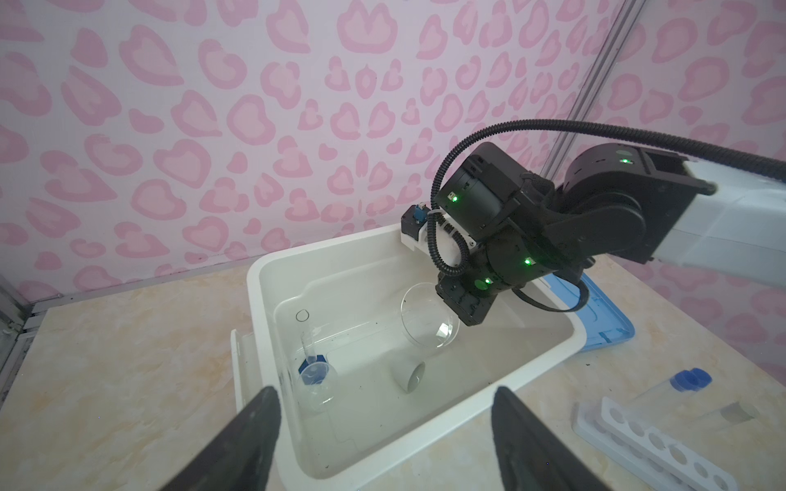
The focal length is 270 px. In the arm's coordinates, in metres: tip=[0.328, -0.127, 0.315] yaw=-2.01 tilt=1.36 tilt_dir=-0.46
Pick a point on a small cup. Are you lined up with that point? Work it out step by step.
Small cup: at (407, 367)
Going straight down, the gripper lands: below the picture
Gap right in the picture ≈ 0.076 m
Gap up in the picture ≈ 0.176 m
Picture right, in the arm's axes = (cos(yaw), sin(yaw)) = (cos(-2.01), sin(-2.01)) = (-0.425, -0.905)
Picture up, in the arm's axes = (-sin(yaw), cos(yaw)) = (0.905, -0.425)
Move = gap right × picture right + gap up × picture up = 0.076 × (-0.425, -0.905) + 0.176 × (0.905, -0.425) = (0.127, -0.144) m
Target = tip + move = (0.328, -0.127) + (0.127, -0.144) = (0.455, -0.271) m
Distance to move = √(0.127² + (-0.144)²) = 0.192 m
Lined up (within 0.02 m)? 0.192 ≥ 0.02, so no
